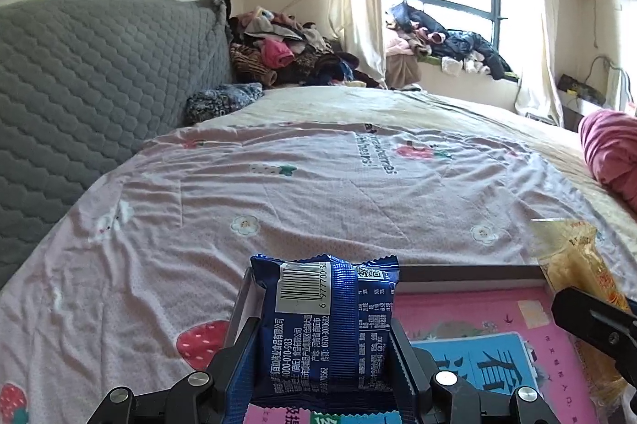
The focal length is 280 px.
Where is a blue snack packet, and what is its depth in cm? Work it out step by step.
Position in the image: (325, 316)
Edge pixels: (259, 332), (388, 335)
Apparent span = √((388 − 259)² + (335 − 332)²) = 129 px
Physical span ≈ 5.0 cm
Distance = focal length × physical span / apparent span = 280 × 5.0 / 129 = 10.9 cm
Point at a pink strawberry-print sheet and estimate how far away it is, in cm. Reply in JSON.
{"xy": [145, 262], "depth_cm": 26.7}
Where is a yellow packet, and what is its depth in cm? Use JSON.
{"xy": [567, 254], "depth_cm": 9.4}
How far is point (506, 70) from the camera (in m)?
1.909
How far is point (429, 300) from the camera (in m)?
0.234
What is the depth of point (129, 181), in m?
0.409
